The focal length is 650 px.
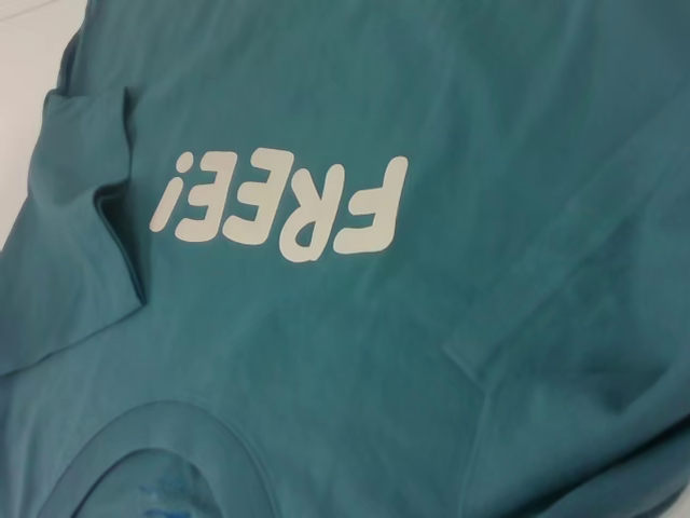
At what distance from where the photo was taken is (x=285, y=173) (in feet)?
1.127

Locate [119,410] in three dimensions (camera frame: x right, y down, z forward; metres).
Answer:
(-0.127, 0.081, 0.361)

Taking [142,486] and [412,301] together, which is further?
[142,486]

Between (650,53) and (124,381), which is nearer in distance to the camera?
(650,53)

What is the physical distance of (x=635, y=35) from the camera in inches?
9.97

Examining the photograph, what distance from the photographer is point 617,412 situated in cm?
21.7

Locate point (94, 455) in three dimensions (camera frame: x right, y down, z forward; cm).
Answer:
(-14.1, 10.6, 36.2)

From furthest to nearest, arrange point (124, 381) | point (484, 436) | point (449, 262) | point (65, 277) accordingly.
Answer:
point (65, 277), point (124, 381), point (449, 262), point (484, 436)

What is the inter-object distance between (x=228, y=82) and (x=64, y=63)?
0.635 ft

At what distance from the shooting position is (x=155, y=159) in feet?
1.356

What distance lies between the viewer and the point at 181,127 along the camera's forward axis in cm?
40.7

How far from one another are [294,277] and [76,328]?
17.1 cm

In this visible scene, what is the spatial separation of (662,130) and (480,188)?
0.070 m

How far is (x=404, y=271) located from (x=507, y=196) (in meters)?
0.053

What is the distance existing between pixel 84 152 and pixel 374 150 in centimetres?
23.7

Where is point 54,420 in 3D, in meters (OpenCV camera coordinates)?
(-0.177, 0.094, 0.393)

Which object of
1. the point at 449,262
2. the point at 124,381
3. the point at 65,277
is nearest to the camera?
the point at 449,262

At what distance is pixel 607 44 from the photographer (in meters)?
0.259

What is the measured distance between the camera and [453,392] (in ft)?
0.828

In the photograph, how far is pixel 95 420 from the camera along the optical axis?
370mm

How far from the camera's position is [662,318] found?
0.217 metres

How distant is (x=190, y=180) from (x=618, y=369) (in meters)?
0.262

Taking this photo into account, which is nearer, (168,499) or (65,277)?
(168,499)
